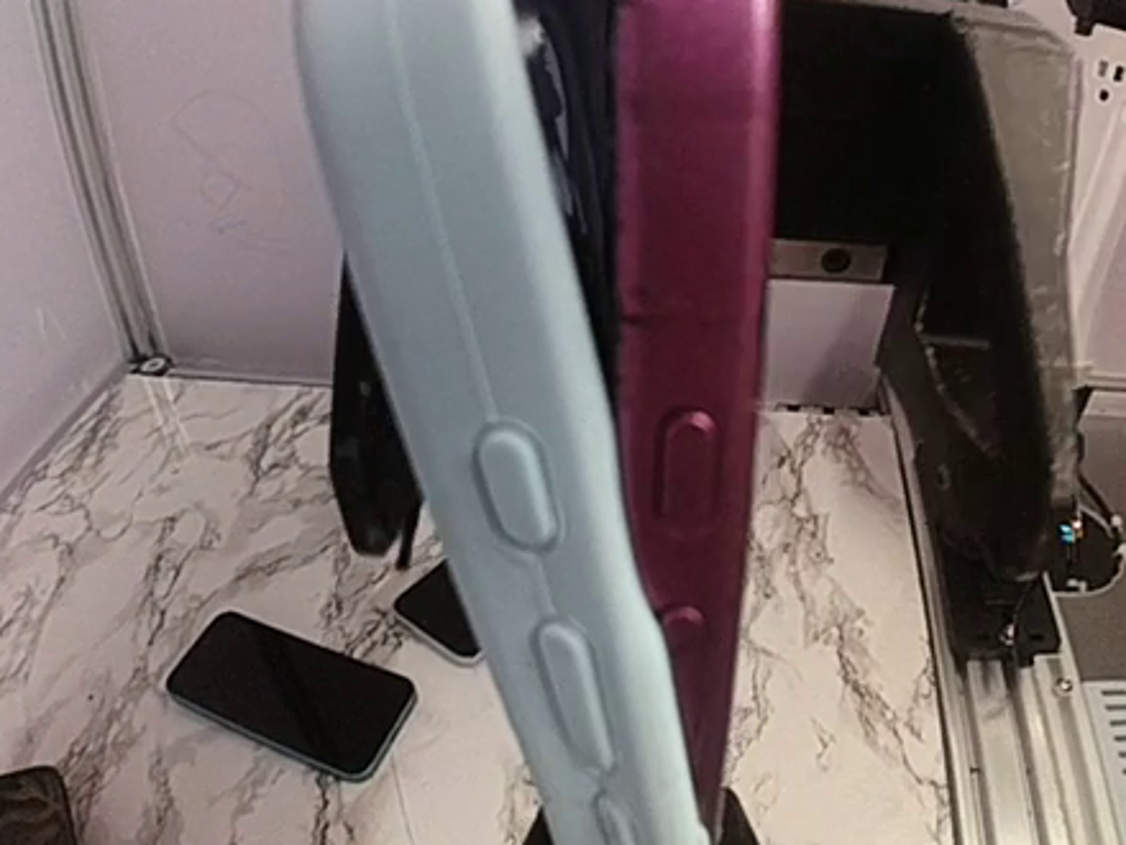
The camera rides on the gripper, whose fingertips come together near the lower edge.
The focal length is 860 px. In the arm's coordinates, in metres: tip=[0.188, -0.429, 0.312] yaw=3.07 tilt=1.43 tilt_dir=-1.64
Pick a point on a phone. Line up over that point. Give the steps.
Phone: pixel (694, 259)
Where the gripper would land: (641, 828)
Error right in the image ≈ 0.003 m
Error up in the image ≈ -0.006 m, after correcting for the viewing angle (in raw pixels, the point is above the landing spot)
Image right, in the arm's axes = (cos(yaw), sin(yaw)) = (cos(3.07), sin(3.07)) = (-0.997, 0.072)
Image up, in the arm's axes = (-sin(yaw), cos(yaw)) = (-0.072, -0.997)
Move = error right × image right + error up × image up = 0.003 × (-0.997, 0.072) + (-0.006) × (-0.072, -0.997) = (-0.003, 0.006) m
Target = tip + move = (0.188, -0.429) + (-0.003, 0.006) = (0.185, -0.423) m
Distance to move = √((-0.003)² + 0.006²) = 0.007 m
Lined up before the move (within 0.02 m)? 0.007 < 0.02, so yes
